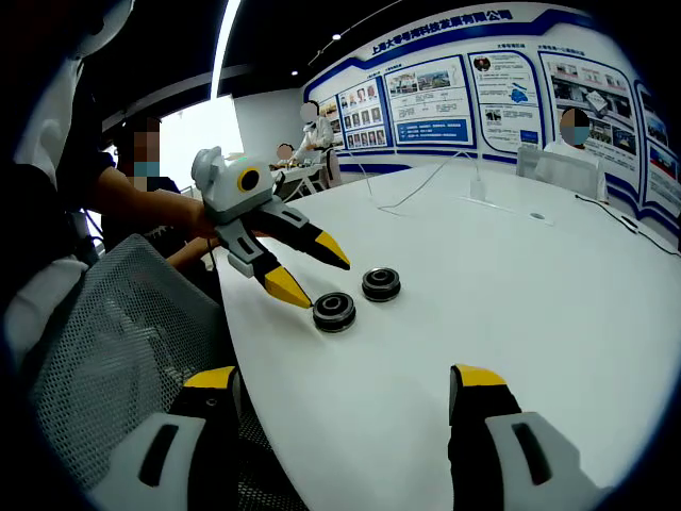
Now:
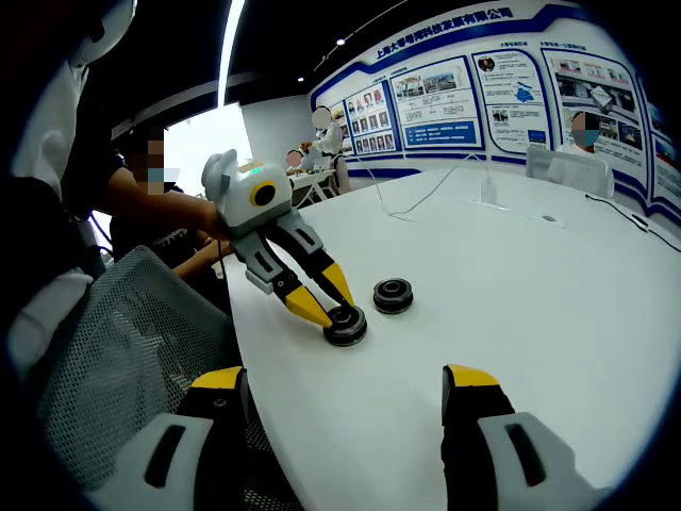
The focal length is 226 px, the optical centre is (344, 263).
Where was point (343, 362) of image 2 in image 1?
[331, 349]
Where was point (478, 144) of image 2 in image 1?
[469, 142]
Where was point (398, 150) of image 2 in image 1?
[389, 146]
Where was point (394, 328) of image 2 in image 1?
[383, 316]
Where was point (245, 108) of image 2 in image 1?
[238, 100]
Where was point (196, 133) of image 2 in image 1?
[187, 125]
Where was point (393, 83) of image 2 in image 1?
[387, 79]
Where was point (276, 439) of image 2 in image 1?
[267, 423]
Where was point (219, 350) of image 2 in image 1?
[212, 342]
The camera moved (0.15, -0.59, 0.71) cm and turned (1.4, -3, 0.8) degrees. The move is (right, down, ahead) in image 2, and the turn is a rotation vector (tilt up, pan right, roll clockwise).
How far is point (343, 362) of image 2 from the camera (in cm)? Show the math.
In image 1: (331, 349)
Lens distortion: small
Without the rotation = (331, 349) rotated by (-1.4, 3, -0.8) degrees = (344, 355)
Parallax in y = 355 - 362 = -7 px, too small to triangulate
Depth by eye ≈ 18.5 cm
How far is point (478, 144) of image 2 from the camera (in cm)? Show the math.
In image 1: (469, 142)
Lens distortion: too large to triangulate
Depth by eye ≈ 175.3 cm
